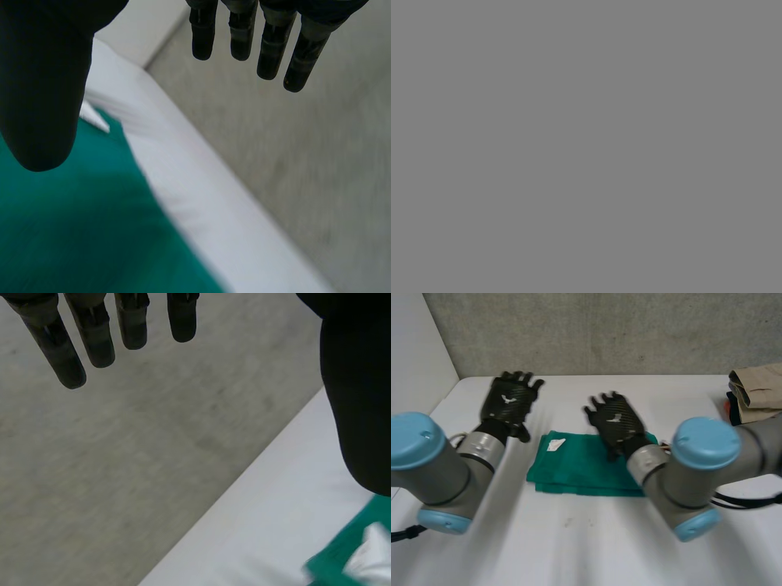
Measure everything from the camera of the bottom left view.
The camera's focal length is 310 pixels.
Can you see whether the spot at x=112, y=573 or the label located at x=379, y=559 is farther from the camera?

spot at x=112, y=573

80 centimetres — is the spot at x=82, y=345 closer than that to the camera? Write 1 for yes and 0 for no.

1

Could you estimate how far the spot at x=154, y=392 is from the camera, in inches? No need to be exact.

26

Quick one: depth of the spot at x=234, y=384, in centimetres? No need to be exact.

71

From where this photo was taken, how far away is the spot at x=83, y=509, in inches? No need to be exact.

23

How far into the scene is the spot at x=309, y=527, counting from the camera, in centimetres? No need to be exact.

34

